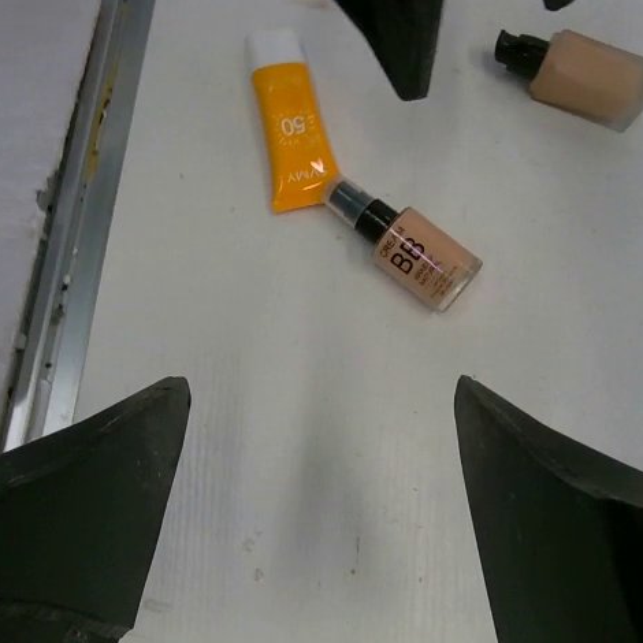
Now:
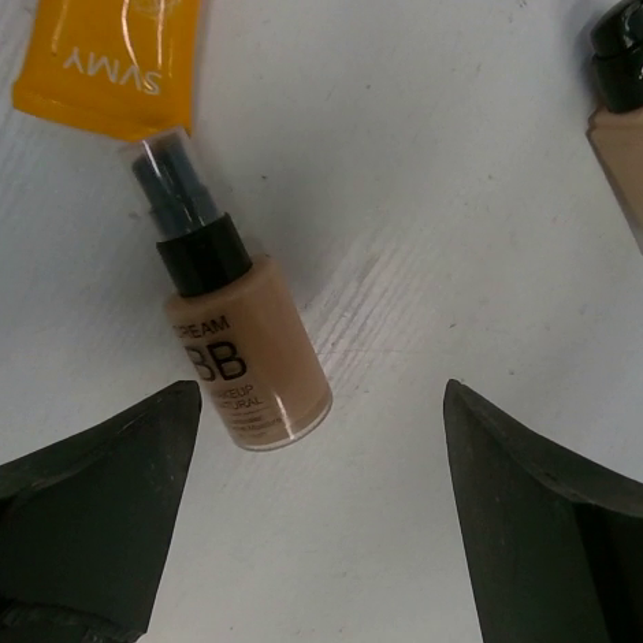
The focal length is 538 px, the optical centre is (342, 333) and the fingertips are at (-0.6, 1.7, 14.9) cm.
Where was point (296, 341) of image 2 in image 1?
[438, 234]
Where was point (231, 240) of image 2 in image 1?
[384, 206]
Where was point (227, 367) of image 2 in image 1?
[403, 266]
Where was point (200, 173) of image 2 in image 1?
[356, 190]
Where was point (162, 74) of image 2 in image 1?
[323, 164]
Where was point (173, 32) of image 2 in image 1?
[320, 148]
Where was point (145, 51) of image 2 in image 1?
[314, 160]
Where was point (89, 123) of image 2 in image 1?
[304, 200]
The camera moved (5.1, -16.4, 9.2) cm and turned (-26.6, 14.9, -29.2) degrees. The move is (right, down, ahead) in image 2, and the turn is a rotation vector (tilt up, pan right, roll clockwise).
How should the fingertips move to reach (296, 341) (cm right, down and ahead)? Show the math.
In image 1: (438, 234)
Lens distortion: small
With the camera's turn undone = (438, 234) rotated by (26.6, -14.9, 29.2) degrees = (419, -15)
Shift in y = -15 − 341 = -356 px
Pixels from centre = -15 − 333 = -348 px
Depth = (focal length × move down − pixels from centre × move ahead) / shift = (538 × (-16.4) − (-348) × 9.2) / (-356) = (-8823.2 − (-3201.6)) / (-356) = -5621.6 / (-356) = 15.8 cm
Right of the camera = (x − centre x) × depth / focal length = (296 − 342) × 15.8 / 538 = -1.4 cm
Down from the camera = (y − centre y) × depth / focal length = (341 − 333) × 15.8 / 538 = 0.2 cm
Offset = (right, down, depth) − fingertips = (-1.4, 0.2, 15.8) − (-0.6, 1.7, 14.9) = (-0.8, -1.5, 0.9) cm
Between the fingers? no
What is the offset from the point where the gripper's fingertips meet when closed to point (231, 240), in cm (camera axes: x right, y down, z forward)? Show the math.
In image 1: (384, 206)
Lens distortion: small
With the camera's turn undone = (384, 206) rotated by (26.6, -14.9, 29.2) degrees = (385, -92)
Shift in y = -92 − 240 = -332 px
Pixels from centre = -92 − 333 = -425 px
Depth = (focal length × move down − pixels from centre × move ahead) / shift = (538 × (-16.4) − (-425) × 9.2) / (-332) = (-8823.2 − (-3910)) / (-332) = -4913.2 / (-332) = 14.8 cm
Right of the camera = (x − centre x) × depth / focal length = (231 − 342) × 14.8 / 538 = -3.1 cm
Down from the camera = (y − centre y) × depth / focal length = (240 − 333) × 14.8 / 538 = -2.6 cm
Offset = (right, down, depth) − fingertips = (-3.1, -2.6, 14.8) − (-0.6, 1.7, 14.9) = (-2.5, -4.3, -0.1) cm
Between the fingers? no
